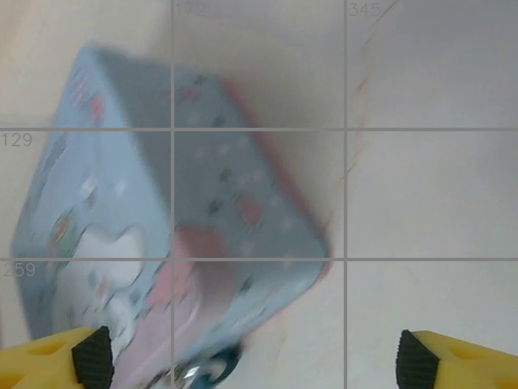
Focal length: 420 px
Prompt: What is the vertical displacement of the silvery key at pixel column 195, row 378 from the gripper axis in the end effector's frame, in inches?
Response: down 3.9 inches

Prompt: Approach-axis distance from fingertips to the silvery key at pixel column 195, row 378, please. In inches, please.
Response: 2.9 inches

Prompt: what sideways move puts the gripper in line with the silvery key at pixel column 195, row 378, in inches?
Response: left 1.1 inches

